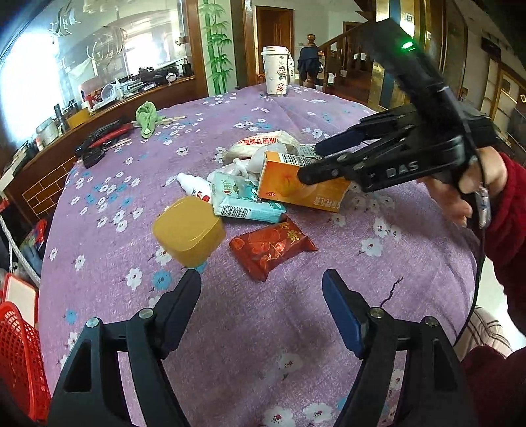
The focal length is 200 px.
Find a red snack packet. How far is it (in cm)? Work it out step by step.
Position in the image: (271, 248)
Edges: (240, 265), (300, 229)
Span in pixels = sqrt((300 - 240)^2 + (265 - 229)^2) = 70 px
Actual span: about 6.2 cm
Distance from the camera = focal length * actual span / span in pixels = 200 * 6.2 / 70 = 17.7 cm
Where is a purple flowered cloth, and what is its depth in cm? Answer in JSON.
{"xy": [296, 328], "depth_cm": 14.7}
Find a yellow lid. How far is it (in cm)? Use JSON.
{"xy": [189, 232], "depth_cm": 18.3}
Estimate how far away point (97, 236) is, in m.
0.218
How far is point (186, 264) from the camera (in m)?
0.187
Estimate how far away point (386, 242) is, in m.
0.195
